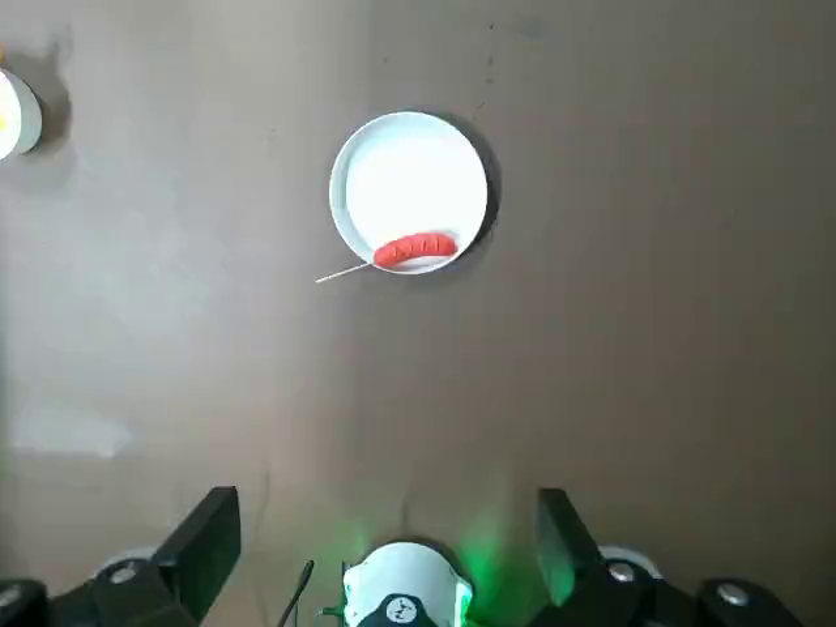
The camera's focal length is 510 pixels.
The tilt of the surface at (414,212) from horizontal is 1°.
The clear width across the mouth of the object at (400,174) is 17.4 centimetres.
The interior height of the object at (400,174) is 1.3 centimetres.
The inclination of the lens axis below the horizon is 75°.
